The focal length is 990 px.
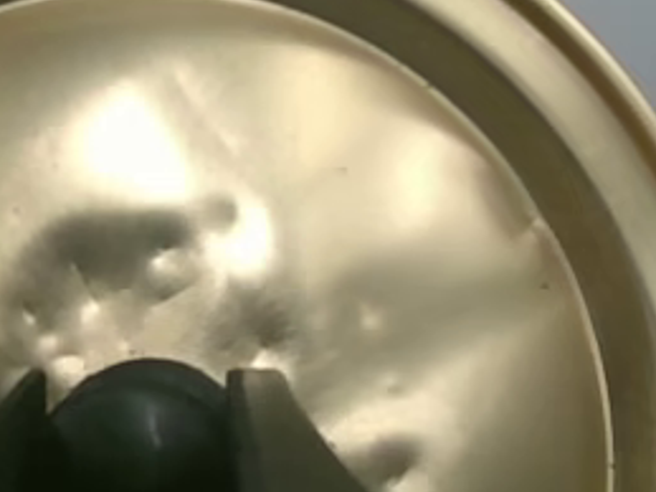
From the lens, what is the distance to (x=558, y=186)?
144 mm

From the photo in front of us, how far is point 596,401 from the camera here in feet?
0.483

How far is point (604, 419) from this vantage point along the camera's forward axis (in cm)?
14.7

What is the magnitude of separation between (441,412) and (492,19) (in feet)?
0.185

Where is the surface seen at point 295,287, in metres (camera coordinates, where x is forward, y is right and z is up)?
(0.141, -0.005, -0.006)

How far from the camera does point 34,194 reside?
137mm

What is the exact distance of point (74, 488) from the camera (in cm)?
11.6

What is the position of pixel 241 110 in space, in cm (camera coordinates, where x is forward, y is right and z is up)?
(14.2, -1.3, 2.0)

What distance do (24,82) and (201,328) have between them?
0.044m

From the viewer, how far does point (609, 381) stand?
0.147 m

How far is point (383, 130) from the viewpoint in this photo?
145 millimetres

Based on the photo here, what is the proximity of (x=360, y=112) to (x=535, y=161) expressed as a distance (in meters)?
0.026

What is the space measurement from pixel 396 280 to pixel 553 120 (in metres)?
0.032

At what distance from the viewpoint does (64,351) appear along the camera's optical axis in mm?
136

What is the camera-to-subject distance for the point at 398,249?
5.66 inches

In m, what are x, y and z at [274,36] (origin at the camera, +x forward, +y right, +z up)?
(0.144, -0.008, 0.031)

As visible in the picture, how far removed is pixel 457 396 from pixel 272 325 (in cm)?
2.8

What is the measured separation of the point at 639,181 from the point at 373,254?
38 millimetres
